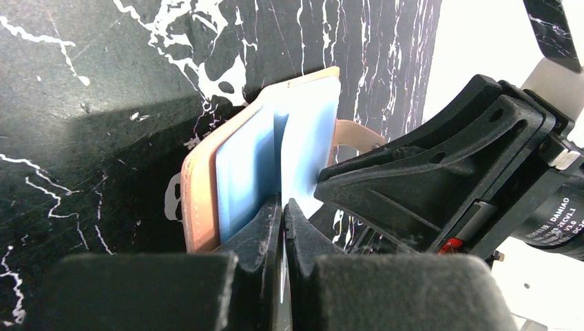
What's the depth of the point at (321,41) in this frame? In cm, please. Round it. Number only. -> 19
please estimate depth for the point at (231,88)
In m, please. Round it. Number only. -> 0.13
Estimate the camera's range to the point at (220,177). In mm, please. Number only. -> 96
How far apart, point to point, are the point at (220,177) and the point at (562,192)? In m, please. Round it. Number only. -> 0.17
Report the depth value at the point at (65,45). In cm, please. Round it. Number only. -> 8
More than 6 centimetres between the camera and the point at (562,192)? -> yes
